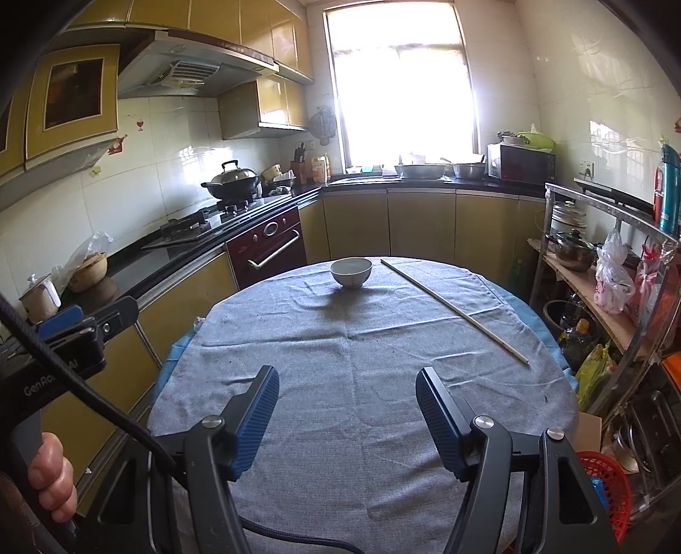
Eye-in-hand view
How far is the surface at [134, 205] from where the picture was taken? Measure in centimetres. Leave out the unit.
87.1
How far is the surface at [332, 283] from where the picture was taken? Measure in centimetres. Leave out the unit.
74.2
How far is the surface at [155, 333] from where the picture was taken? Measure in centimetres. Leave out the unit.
57.4
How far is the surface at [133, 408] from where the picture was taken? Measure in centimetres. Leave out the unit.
47.7
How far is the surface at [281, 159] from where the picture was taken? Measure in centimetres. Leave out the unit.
204.2
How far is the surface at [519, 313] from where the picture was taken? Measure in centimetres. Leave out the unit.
52.2
